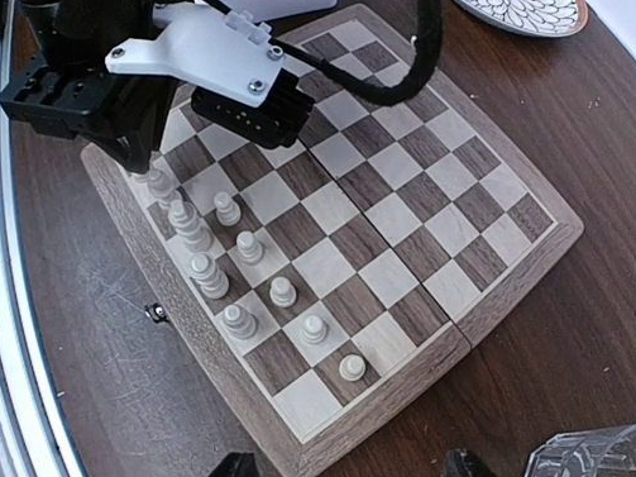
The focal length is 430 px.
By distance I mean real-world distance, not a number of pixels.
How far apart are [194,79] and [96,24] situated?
5.0 cm

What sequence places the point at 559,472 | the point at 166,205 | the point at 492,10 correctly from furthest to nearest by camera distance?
the point at 492,10 → the point at 166,205 → the point at 559,472

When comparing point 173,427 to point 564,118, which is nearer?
point 173,427

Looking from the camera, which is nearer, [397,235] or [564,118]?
[397,235]

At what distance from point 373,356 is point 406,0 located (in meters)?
0.367

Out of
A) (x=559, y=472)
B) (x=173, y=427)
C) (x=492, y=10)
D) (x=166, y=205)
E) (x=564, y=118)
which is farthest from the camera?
(x=492, y=10)

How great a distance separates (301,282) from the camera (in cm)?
26.9

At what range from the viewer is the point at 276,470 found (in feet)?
0.816

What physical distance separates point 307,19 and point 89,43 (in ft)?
0.923

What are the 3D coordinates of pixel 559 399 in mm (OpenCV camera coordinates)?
(178, 120, 269)

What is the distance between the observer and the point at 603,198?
1.090 ft

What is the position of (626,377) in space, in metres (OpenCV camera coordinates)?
(0.250, 0.114, 0.274)

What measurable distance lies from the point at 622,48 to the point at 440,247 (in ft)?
1.383

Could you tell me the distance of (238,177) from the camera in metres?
0.293

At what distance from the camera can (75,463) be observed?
23.9cm

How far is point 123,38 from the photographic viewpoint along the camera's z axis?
0.528 ft

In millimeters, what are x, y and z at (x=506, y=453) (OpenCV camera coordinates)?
(130, 151, 255)

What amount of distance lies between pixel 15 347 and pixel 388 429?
281mm

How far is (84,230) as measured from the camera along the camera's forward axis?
0.300 m

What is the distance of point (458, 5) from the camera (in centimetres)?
41.1

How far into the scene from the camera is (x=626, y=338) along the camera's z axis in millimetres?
286

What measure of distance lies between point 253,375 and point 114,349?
0.347 feet

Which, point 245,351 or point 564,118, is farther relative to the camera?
point 564,118
